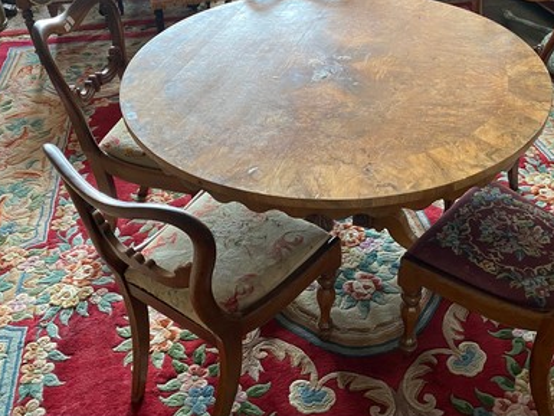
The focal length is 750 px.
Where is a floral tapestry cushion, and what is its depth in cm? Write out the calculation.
Pixel: (235, 254)
Edges: (127, 274), (328, 236)
Size in the image = √((328 − 127)² + (274 − 236)²) = 205 px
Physical size ≈ 50.0 cm
Distance = focal length × physical size ÷ size in the image = 750 × 50.0 ÷ 205 = 182.9 cm
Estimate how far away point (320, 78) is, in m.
1.964
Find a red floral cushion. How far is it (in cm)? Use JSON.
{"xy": [507, 248], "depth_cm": 183.1}
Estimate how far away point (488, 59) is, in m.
2.052
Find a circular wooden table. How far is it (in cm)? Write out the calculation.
Pixel: (335, 102)
Edges: (124, 102), (547, 102)
Size in the image = 547 − 124 = 423 px
Physical size ≈ 104.2 cm
Distance = focal length × physical size ÷ size in the image = 750 × 104.2 ÷ 423 = 184.8 cm
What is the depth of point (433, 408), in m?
1.978
